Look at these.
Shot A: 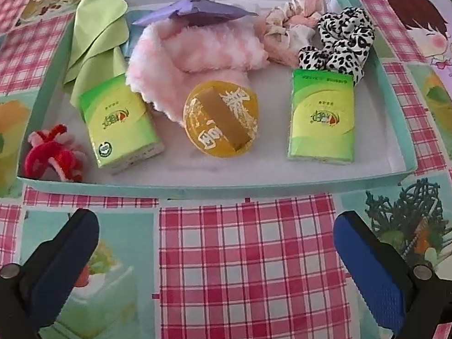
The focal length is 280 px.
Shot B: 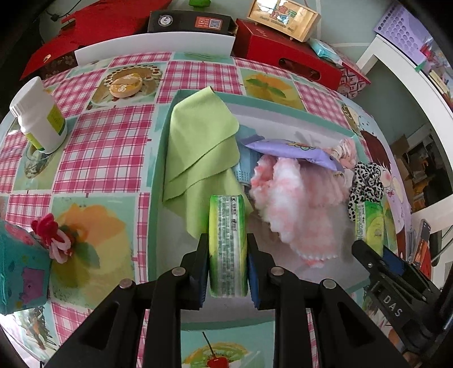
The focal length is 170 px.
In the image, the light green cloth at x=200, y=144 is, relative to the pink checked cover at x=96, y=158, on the right.
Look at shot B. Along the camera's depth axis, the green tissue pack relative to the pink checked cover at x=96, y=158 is closer.
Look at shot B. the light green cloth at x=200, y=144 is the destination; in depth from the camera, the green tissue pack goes farther
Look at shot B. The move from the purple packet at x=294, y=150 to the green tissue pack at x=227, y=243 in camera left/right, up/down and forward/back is 6 cm to the left, 7 cm down and 4 cm back.
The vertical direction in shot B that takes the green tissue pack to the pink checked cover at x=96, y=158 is up.
